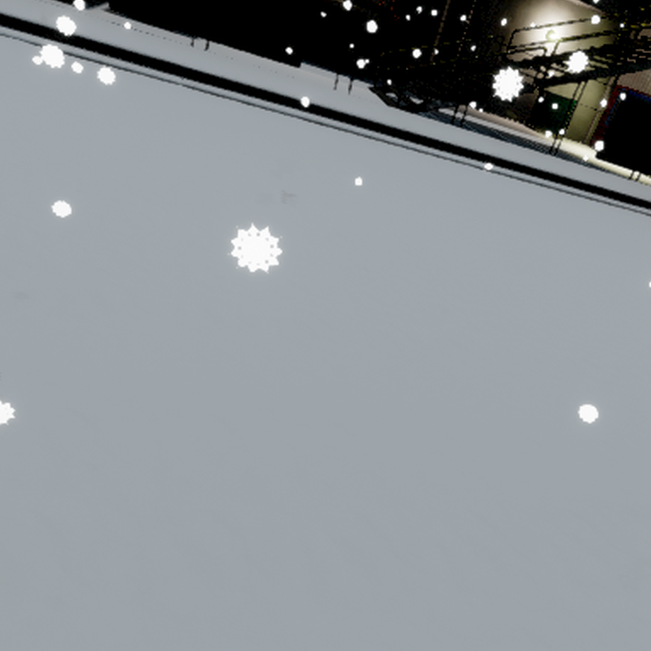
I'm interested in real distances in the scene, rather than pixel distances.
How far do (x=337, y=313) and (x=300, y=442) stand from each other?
1558 millimetres

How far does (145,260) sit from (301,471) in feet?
7.38

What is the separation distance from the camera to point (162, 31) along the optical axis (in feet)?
47.8

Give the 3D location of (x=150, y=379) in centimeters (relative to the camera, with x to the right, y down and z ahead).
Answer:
(-91, 30, 310)

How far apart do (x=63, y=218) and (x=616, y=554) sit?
4.45 meters

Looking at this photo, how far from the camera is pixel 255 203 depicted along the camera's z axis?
594 cm

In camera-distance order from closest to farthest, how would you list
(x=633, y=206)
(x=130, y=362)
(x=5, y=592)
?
1. (x=5, y=592)
2. (x=130, y=362)
3. (x=633, y=206)

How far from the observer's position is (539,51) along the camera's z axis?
848 inches

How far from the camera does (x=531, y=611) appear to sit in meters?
2.24

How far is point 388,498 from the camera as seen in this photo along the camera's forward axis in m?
2.67

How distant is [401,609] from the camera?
2155mm

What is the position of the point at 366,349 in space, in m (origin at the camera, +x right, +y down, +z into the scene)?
(0.31, 0.18, 3.89)

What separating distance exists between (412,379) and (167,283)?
72.5 inches

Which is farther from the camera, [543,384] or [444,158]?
[444,158]

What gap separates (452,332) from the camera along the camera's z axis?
14.5ft

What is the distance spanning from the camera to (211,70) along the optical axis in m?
10.6

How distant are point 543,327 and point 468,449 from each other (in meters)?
2.35

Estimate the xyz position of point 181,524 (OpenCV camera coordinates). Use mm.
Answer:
(-583, 831, 2329)

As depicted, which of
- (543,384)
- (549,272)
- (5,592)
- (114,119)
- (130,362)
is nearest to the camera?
(5,592)

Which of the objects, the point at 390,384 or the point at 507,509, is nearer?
the point at 507,509

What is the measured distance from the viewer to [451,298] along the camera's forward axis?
5.03 meters

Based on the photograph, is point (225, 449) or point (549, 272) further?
point (549, 272)

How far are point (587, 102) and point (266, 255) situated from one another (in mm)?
25448
